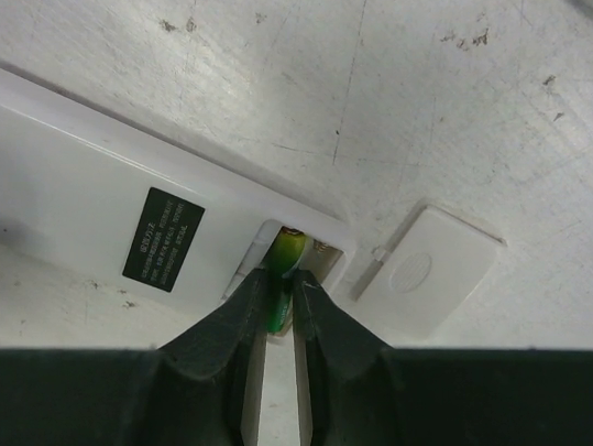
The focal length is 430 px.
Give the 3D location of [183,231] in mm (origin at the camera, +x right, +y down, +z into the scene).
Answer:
(-35, 3, 132)

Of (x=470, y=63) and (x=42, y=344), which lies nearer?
(x=470, y=63)

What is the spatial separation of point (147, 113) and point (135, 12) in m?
0.03

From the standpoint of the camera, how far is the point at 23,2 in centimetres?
11.7

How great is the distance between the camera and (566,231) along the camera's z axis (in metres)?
0.15

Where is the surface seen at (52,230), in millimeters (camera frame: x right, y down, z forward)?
(-77, 2, 135)

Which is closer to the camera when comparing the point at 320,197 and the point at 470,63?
the point at 470,63

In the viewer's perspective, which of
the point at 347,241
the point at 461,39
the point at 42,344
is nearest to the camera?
the point at 461,39

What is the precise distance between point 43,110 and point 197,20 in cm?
4.9

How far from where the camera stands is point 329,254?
0.473 feet

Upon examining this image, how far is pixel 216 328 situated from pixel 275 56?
0.08 meters

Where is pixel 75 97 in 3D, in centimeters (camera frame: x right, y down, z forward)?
(-6.8, -3.9, 13.1)

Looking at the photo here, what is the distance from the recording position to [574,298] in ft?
0.53

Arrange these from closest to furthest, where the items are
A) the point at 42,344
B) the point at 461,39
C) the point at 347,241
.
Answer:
the point at 461,39
the point at 347,241
the point at 42,344

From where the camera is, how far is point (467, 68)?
0.12 m

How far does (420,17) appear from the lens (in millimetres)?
115

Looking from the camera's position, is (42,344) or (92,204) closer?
(92,204)

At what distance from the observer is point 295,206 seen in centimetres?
13.6

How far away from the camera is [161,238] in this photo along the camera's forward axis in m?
0.13

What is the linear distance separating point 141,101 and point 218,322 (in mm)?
75

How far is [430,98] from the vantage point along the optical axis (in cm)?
12.6

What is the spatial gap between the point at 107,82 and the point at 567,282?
169 millimetres

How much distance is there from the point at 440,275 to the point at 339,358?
0.09 meters
